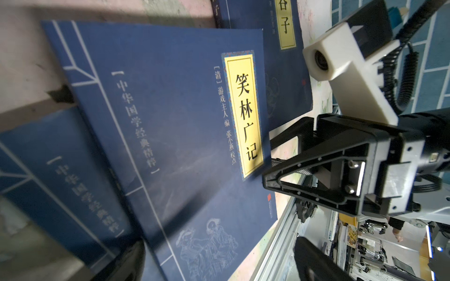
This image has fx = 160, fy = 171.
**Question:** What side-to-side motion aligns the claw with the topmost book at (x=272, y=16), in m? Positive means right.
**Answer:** 0.054

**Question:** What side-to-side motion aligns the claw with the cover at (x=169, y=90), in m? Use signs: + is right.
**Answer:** -0.028

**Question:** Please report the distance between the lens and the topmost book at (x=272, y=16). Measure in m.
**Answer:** 0.160

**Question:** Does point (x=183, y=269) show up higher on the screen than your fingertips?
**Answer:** no

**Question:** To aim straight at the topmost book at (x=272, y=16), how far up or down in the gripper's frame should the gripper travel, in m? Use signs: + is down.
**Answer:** -0.130

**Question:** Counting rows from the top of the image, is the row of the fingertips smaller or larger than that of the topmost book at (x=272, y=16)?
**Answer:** larger

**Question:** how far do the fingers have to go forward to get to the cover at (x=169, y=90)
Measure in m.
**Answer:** 0.030

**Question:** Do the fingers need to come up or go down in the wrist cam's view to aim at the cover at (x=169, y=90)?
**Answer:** up

